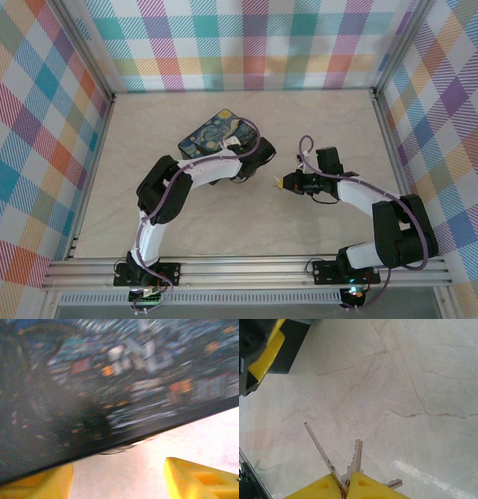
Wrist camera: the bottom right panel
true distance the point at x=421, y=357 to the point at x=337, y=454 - 12.8 cm
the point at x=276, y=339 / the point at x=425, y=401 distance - 16.0 cm
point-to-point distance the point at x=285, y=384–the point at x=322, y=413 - 10.9 cm
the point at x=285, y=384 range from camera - 30.0 cm
